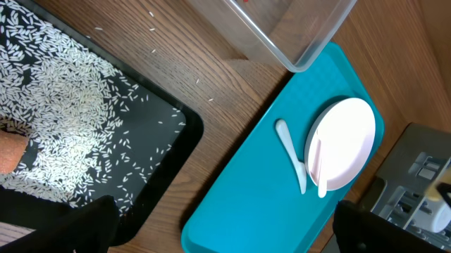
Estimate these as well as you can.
Question for the scene: gripper goes 5 cm ahead in its facing direction — is the black tray seen at (32, 211) still beyond it? Answer yes or no.
Answer: yes
What would it take, sideways and vertically, for the arm to point at the black tray seen at (32, 211)?
Answer: 20.2 cm to the left / 11.1 cm down
